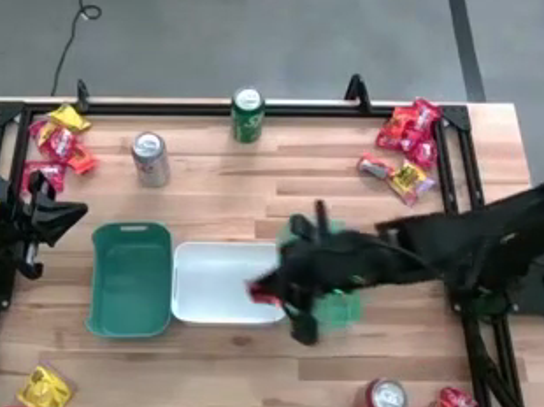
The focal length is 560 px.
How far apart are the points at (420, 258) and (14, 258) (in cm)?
53.2
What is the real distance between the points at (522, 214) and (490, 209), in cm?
3.4
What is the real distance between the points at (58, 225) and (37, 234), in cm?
3.5
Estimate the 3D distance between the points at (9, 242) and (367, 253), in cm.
52.0
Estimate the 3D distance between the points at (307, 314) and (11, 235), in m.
0.445
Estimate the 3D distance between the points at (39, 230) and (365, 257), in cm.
46.1
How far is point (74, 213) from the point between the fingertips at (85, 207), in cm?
1.7
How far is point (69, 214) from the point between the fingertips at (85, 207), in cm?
2.5
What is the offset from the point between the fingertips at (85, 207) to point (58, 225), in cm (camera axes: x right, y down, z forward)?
-4.0, 2.6, 0.2
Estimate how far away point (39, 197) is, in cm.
84.1
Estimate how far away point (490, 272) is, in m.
0.898
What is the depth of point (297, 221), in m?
0.797
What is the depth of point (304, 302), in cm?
76.5
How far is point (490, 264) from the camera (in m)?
0.893
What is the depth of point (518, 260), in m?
0.856
